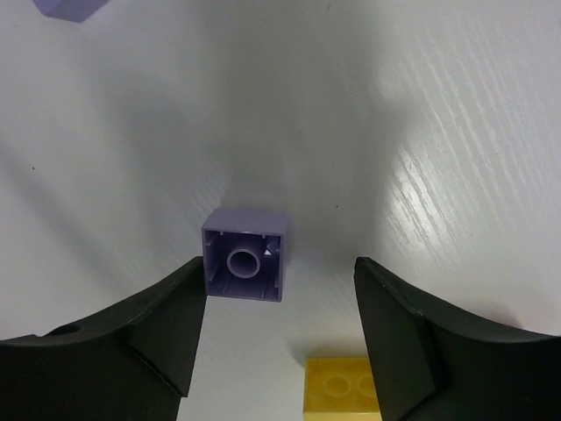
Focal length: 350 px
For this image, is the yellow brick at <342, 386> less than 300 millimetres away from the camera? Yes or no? yes
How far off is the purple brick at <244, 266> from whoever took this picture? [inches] 5.4 inches
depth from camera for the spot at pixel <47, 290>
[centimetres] 17.5 centimetres
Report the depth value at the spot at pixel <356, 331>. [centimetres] 16.8 centimetres
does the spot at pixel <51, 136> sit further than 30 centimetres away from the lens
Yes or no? no
